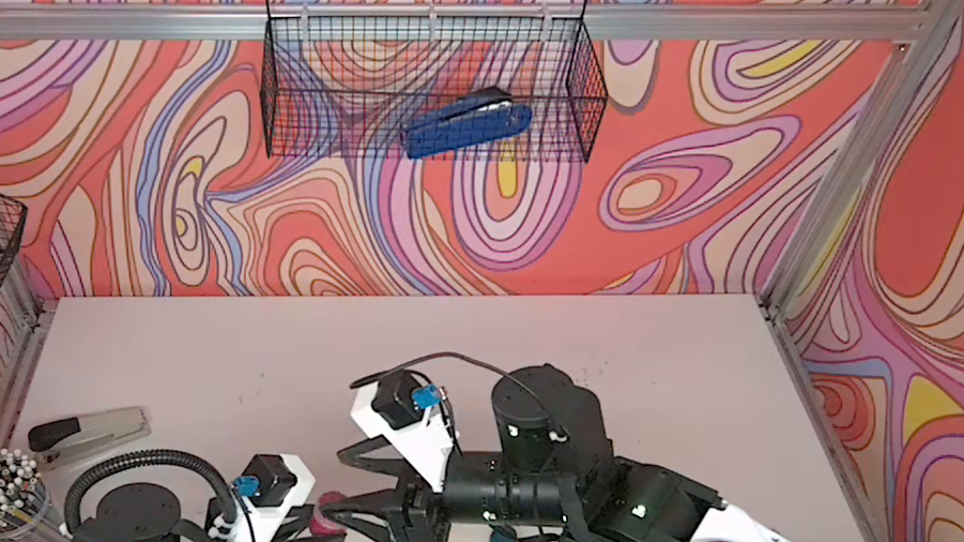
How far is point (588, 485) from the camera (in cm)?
53.7
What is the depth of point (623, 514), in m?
0.53
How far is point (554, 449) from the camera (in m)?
0.52
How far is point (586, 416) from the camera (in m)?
0.52
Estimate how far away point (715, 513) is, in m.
0.52
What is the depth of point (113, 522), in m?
0.53
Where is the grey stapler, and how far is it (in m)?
(108, 424), 1.058 m
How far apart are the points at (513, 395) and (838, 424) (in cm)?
82.6
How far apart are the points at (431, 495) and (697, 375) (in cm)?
70.9
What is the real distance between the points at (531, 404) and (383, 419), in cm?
10.6
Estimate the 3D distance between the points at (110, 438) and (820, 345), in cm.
103.8
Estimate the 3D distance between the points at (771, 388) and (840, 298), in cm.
15.7
